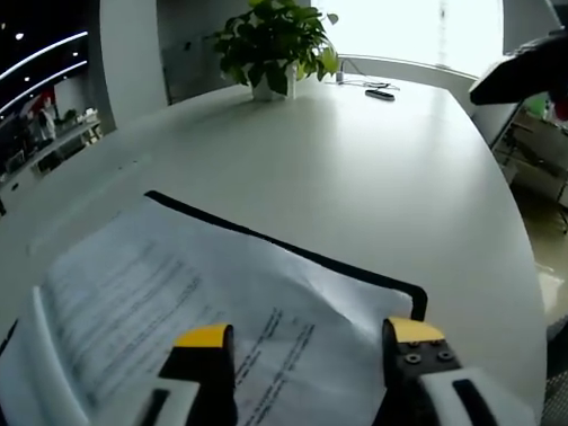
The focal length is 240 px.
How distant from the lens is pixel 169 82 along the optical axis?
9.163ft

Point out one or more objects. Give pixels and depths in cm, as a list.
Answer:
- green potted plant (275,41): 48.6 cm
- table (371,171): 26.1 cm
- folder (169,296): 13.9 cm

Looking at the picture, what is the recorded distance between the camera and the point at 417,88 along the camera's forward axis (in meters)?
0.961

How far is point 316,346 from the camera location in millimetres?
106

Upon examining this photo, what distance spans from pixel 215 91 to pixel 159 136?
2.279ft

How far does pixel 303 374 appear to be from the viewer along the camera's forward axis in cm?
9.5

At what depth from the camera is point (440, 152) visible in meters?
0.301

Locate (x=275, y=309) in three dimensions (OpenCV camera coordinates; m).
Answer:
(-0.006, 0.055, 0.127)

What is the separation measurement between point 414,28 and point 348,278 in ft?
7.476

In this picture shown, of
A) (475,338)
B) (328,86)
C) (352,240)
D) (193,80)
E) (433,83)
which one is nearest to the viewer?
(475,338)

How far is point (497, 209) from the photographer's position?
0.608 feet

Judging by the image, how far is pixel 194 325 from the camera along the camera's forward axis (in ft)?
0.401

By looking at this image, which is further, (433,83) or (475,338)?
(433,83)

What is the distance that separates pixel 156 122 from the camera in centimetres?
65.7

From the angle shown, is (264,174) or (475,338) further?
(264,174)

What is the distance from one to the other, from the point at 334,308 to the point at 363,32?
233.3 cm

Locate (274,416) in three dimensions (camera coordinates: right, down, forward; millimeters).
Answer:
(-7, 92, 79)

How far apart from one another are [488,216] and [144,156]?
1.772ft
